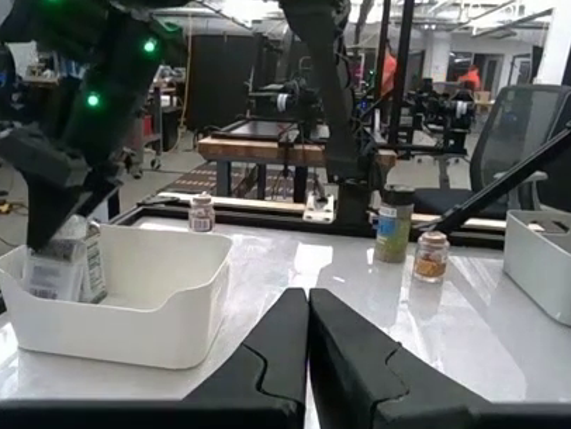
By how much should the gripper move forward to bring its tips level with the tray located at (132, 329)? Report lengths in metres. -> 0.225 m
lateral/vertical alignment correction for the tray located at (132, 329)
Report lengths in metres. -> 0.122 m to the left, then 0.147 m down
